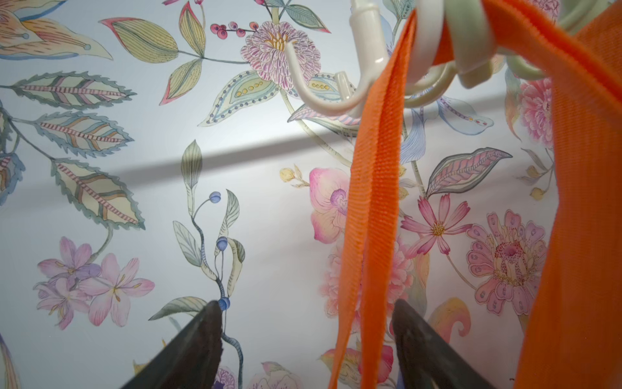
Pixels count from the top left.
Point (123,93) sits 9.4 inches from the camera.
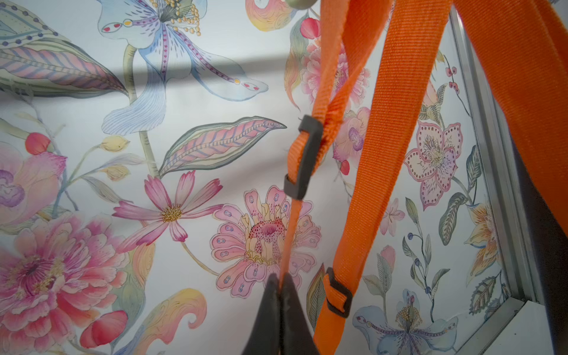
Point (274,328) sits 2.5 inches from the camera.
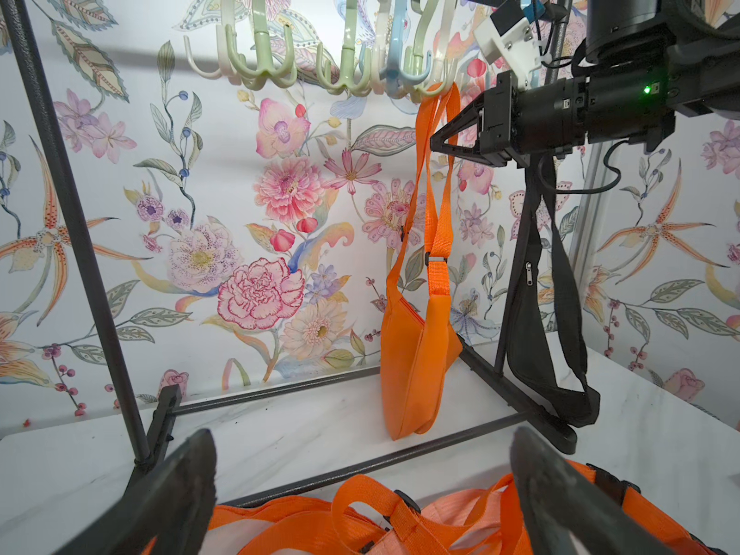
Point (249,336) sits 23.1 inches from the camera.
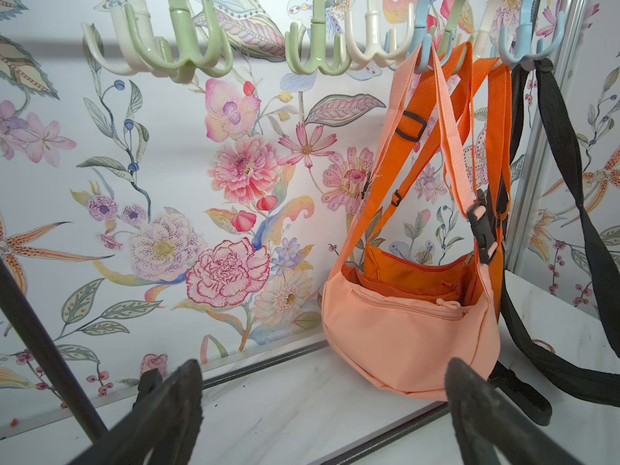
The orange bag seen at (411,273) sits 20.3 inches from the camera.
